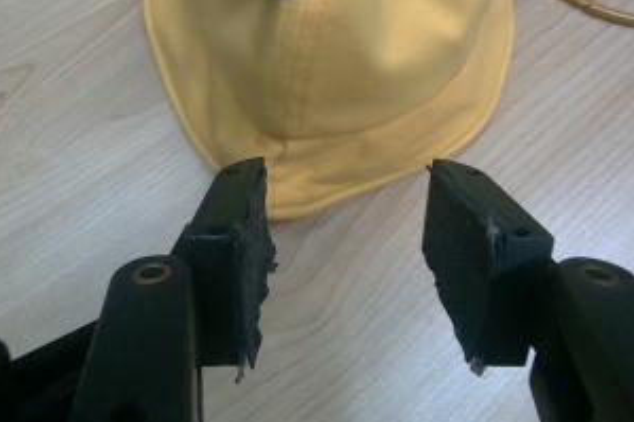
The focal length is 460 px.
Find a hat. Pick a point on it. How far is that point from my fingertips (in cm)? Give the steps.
Where the fingertips would meet: pixel (344, 213), depth ≈ 11.4 cm
Hat: pixel (331, 30), depth ≈ 13.8 cm
Forward = object depth - fingertip depth = 13.8 - 11.4 = 2.4 cm
Right of the fingertips ≈ -0.2 cm
Down from the fingertips ≈ -5.3 cm
Distance = √(forward² + right² + down²) = √(2.4² + (-0.2)² + (-5.3)²) = 5.8 cm
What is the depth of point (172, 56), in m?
0.222
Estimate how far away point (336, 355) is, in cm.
19.8
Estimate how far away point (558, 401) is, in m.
0.065
